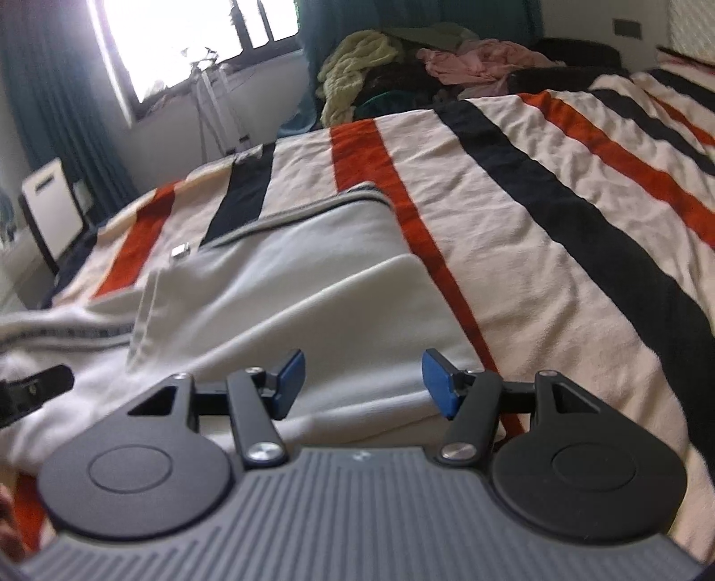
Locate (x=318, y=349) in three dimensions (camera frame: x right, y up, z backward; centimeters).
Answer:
(-2.8, -4.3, -19.7)

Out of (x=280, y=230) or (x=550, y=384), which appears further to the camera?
(x=280, y=230)

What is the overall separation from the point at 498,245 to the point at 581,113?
467 mm

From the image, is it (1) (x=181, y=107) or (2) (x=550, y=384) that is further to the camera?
(1) (x=181, y=107)

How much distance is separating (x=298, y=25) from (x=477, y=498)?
1735 mm

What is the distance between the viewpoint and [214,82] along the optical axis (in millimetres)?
1348

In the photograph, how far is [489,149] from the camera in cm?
46.3

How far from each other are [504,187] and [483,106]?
312mm

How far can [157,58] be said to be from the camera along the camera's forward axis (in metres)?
1.306

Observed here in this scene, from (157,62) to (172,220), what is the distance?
1.604 m

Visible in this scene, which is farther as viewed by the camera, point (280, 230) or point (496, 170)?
point (496, 170)

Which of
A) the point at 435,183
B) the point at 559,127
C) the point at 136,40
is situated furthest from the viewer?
the point at 136,40

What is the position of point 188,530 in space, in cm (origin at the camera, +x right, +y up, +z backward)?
(-2.6, -3.8, -3.4)

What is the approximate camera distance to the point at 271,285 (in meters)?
0.247

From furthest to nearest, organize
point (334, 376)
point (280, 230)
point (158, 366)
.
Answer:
1. point (280, 230)
2. point (158, 366)
3. point (334, 376)

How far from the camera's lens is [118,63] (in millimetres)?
1205

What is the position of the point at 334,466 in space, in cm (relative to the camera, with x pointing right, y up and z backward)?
(-0.5, -3.4, -5.3)

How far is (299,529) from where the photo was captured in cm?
3.8

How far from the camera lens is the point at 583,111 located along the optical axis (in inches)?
19.48

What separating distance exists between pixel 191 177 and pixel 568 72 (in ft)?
4.180

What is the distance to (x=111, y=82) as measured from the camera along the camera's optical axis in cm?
119.9

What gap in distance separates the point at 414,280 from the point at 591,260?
17.3cm

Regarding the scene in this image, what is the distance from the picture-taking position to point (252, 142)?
1.558 m
